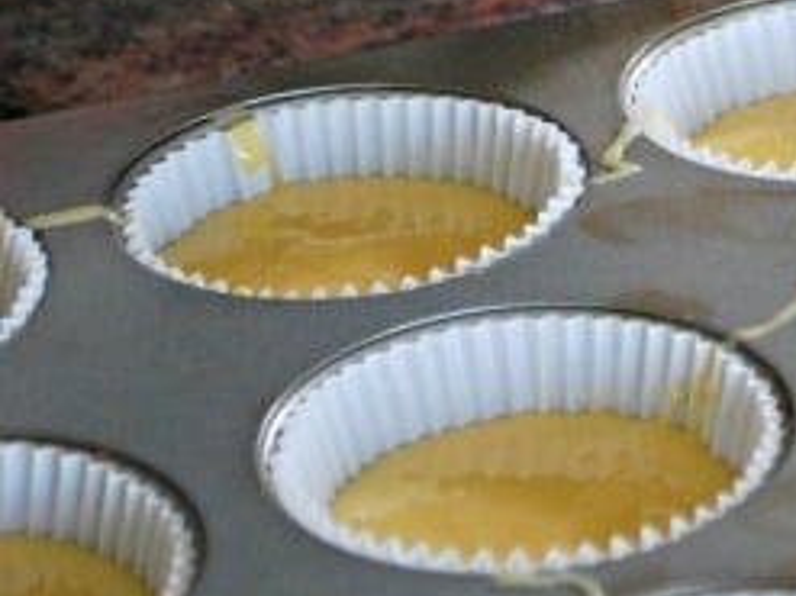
Prompt: How far does the white paper cupcake liner at (497,388) extend at its longest? (Unit: m) Reply in plain English.
Response: It's 0.070 m long.

Prompt: What's the as-the-crow-flies distance from the cupcake batter at (533,484) to the white paper cupcake liner at (497,388)? (Unit: m) Reply in plain English.
Response: roughly 0.016 m

Prompt: Tell me how long the cupcake batter at (533,484) is, end to end. (Unit: m) Reply in plain English.
Response: About 0.054 m, I think.

Prompt: Report the depth value at the cupcake batter at (533,484). (Unit: m) Reply in plain English.
Response: 0.624 m, roughly.

